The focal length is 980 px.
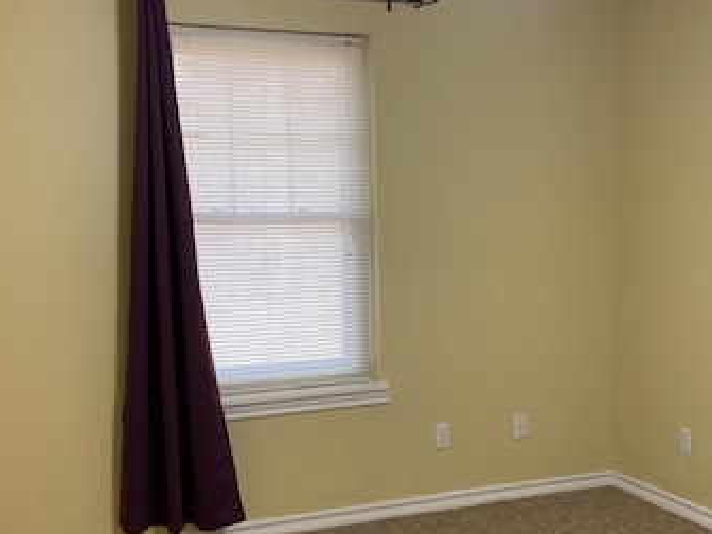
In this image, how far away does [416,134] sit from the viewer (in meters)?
4.12

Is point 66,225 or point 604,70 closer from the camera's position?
point 66,225

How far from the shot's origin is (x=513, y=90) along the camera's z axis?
14.0ft

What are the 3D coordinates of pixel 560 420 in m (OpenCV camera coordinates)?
(0.95, 0.71, 4.43)

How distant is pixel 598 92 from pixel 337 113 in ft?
4.00

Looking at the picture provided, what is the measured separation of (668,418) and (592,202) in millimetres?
1036

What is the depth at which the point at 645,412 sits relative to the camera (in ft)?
14.1

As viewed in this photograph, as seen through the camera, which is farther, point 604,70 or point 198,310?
point 604,70

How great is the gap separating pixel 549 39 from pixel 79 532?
2804 millimetres

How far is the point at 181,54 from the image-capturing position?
12.6 ft

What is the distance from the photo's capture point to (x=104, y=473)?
377cm

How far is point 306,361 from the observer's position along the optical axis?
13.4 ft

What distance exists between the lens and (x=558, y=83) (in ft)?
14.2

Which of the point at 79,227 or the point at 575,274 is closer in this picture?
the point at 79,227

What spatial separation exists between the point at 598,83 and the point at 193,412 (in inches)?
90.1

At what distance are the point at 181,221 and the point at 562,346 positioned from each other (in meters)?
1.83

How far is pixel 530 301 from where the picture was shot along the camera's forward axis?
4.35 meters

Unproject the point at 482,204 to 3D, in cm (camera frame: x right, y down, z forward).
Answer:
(55, -27, 424)

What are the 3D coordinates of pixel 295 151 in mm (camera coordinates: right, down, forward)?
(-236, -459, 4011)

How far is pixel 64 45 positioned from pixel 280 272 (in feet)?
3.74

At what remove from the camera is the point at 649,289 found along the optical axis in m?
4.26
